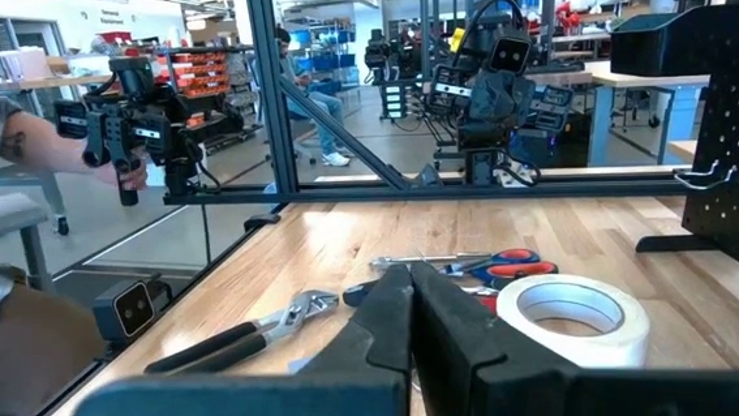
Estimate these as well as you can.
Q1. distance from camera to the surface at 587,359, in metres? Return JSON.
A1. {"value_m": 0.290}

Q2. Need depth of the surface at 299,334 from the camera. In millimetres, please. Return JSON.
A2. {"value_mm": 396}

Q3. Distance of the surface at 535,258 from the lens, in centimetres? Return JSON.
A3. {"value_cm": 47.0}

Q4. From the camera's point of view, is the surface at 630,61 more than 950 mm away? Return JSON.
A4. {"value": false}

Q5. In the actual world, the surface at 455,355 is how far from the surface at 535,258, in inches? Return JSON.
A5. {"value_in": 17.2}

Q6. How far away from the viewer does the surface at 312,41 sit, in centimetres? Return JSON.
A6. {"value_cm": 434.9}

